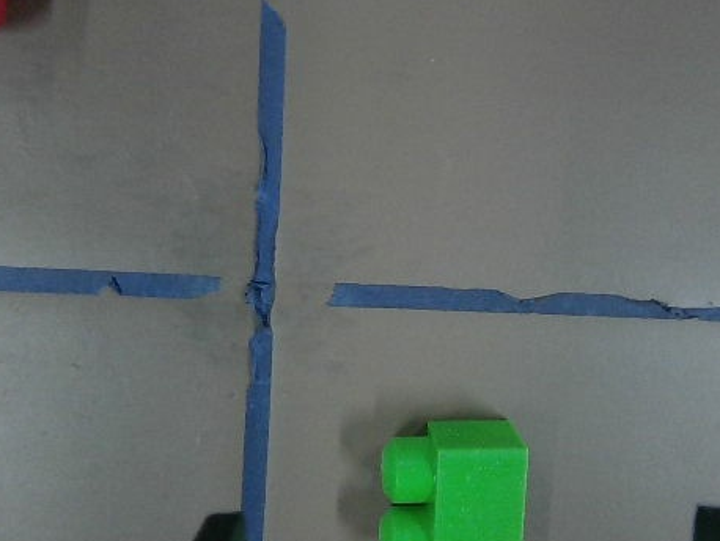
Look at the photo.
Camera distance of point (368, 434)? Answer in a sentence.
In this image, the depth of point (368, 434) is roughly 32.1 cm.
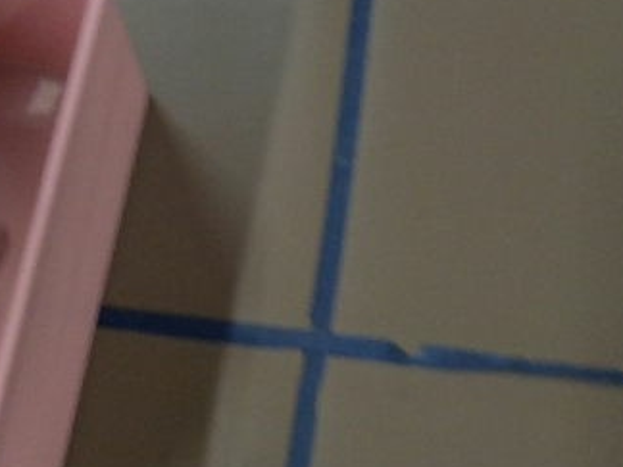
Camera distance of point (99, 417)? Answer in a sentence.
In this image, the depth of point (99, 417) is roughly 37.1 cm.
